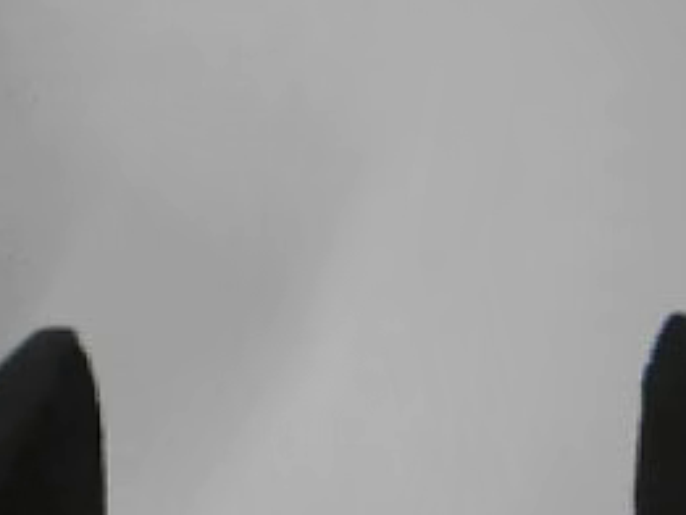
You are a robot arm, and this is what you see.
Q1. Estimate depth: the spot at column 56, row 392.
A1. 4.1 in.

Q2. Estimate depth: the spot at column 674, row 403.
A2. 4.3 in.

Q3. Estimate depth: the spot at column 6, row 503.
A3. 3.7 in.

Q4. Estimate depth: the spot at column 629, row 300.
A4. 17.8 in.

